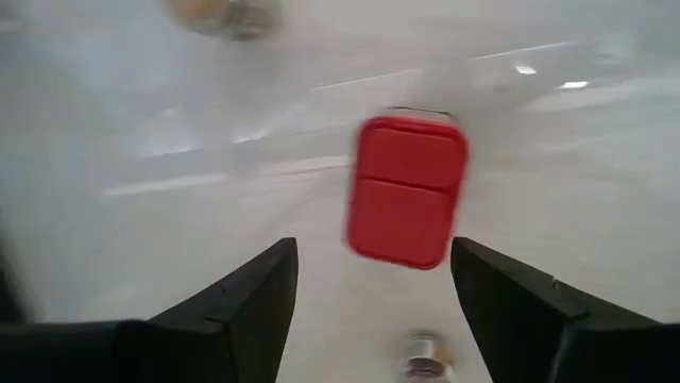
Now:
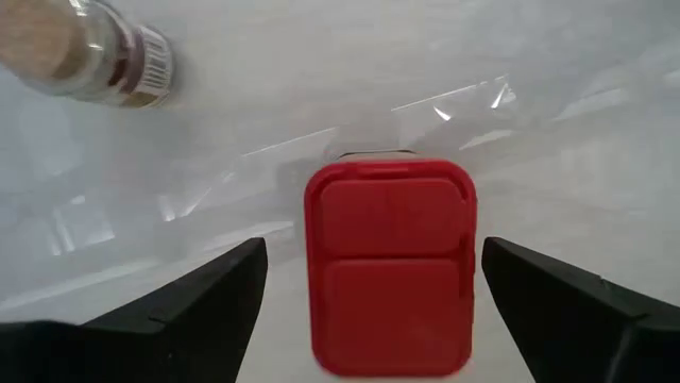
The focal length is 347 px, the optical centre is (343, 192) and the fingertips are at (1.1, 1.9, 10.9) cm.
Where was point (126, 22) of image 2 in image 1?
out of view
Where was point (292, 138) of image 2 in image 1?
[355, 81]
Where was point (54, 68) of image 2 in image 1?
[194, 10]
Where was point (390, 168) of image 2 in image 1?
[415, 125]
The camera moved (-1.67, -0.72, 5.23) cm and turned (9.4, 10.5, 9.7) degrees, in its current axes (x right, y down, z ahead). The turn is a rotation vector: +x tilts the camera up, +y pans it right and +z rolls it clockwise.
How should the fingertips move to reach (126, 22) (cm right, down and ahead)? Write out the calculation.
In image 1: out of view, so can't triangulate
Depth ~ 14.3 cm
Right of the camera ~ -9.1 cm
Down from the camera ~ -7.1 cm
From the fingertips = (right, down, depth) - fingertips = (-9.1, -7.1, 14.3) - (1.1, 1.9, 10.9) = (-10.2, -9.0, 3.4) cm
Between the fingers? no
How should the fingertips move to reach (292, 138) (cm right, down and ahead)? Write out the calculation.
In image 1: (355, 81)
Lens distortion: small
With the camera's turn undone = (355, 81) rotated by (-9.4, -10.5, -9.7) degrees = (278, 145)
Disparity in x = 278 - 292 = -14 px
Pixels from centre = 278 - 343 = -65 px
Depth = (focal length * move right - pixels from centre * move ahead) / disparity = (347 * (-1.67) - (-65) * 5.23) / (-14) = (-579.49 - (-339.95)) / (-14) = -239.54 / (-14) = 17.1 cm
Right of the camera = (x - centre x) * depth / focal length = (292 - 343) * 17.1 / 347 = -2.5 cm
Down from the camera = (y - centre y) * depth / focal length = (138 - 192) * 17.1 / 347 = -2.7 cm
From the fingertips = (right, down, depth) - fingertips = (-2.5, -2.7, 17.1) - (1.1, 1.9, 10.9) = (-3.6, -4.6, 6.2) cm
Between the fingers? no
